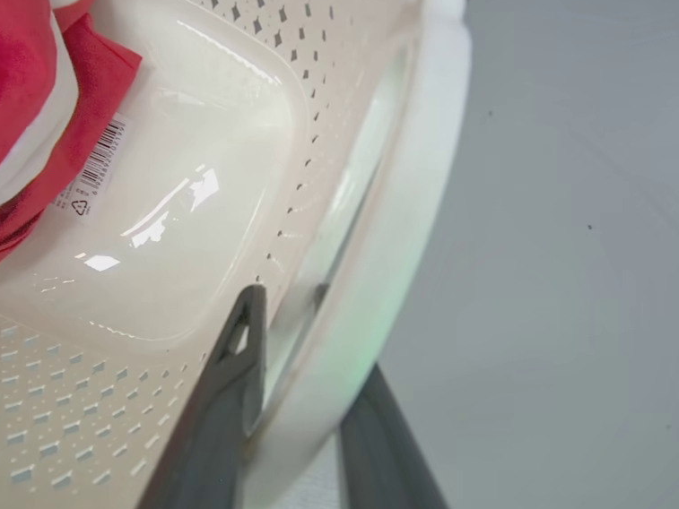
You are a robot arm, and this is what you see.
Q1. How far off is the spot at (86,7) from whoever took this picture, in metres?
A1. 0.221 metres.

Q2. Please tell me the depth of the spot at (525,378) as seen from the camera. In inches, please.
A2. 10.8 inches.

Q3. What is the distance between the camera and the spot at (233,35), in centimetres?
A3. 23.8 centimetres.

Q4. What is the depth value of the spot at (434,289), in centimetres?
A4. 27.3 centimetres.

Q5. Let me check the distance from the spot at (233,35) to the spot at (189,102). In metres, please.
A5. 0.043 metres.

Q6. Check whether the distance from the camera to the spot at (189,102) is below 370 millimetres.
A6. Yes.

